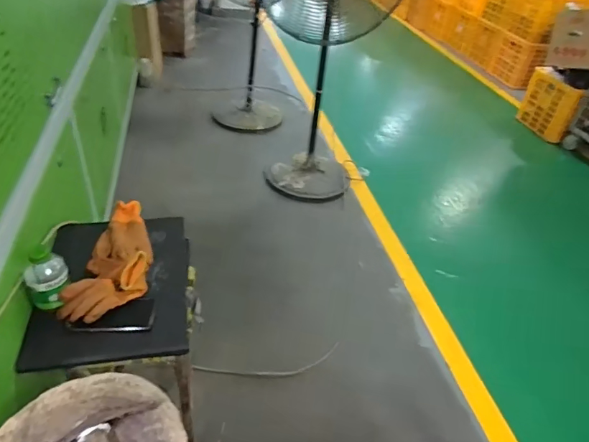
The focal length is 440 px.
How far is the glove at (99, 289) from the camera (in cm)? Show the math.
Edge pixels: (57, 314), (148, 270)
True size ≈ 20.7 cm
Apparent size = √((148 − 57)² + (314 − 270)²) = 101 px
Distance from the camera = focal length × true size / apparent size = 440 × 20.7 / 101 = 90.2 cm
